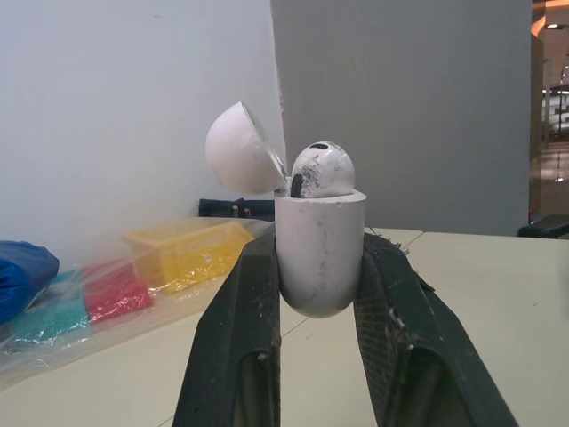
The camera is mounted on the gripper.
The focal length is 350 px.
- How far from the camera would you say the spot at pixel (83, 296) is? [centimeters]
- 41.6 centimeters.
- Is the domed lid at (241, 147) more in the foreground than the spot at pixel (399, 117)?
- Yes.
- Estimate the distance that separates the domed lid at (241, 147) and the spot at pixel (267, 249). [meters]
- 0.024 meters.
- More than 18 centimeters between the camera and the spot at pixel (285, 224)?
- No.
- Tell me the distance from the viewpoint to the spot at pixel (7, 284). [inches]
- 14.3 inches.
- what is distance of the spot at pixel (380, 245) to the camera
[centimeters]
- 8.1 centimeters.
